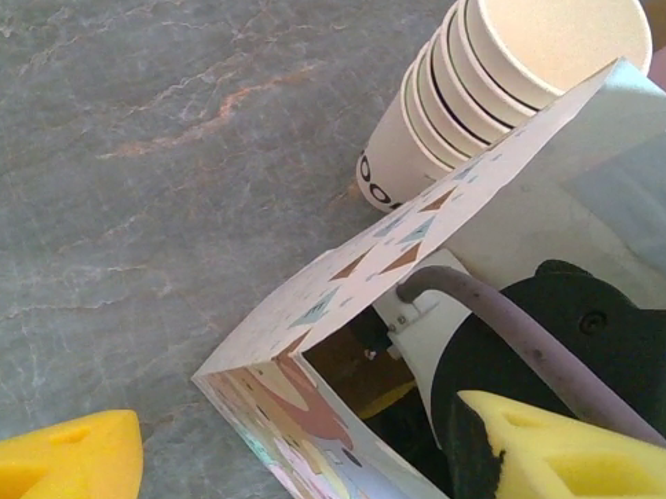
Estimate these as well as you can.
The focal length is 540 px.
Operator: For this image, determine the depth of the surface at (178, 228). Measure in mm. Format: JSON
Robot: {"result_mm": 362}
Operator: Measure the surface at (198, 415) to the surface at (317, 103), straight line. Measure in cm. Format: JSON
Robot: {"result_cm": 24.4}
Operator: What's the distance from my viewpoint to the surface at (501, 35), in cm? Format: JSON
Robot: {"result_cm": 23.2}
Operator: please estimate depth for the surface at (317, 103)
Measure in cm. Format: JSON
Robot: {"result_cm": 42.0}
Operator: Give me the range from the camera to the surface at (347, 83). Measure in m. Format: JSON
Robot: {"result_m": 0.433}
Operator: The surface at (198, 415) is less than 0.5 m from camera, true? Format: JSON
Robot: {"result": true}
